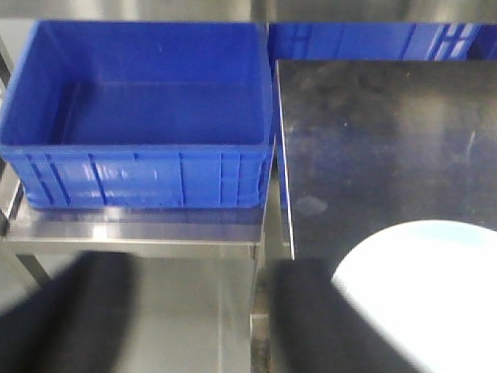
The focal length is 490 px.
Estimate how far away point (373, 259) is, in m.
0.345
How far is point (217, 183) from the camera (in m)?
0.779
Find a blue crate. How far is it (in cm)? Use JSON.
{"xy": [389, 46], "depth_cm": 82.9}
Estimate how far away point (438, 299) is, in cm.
32.7
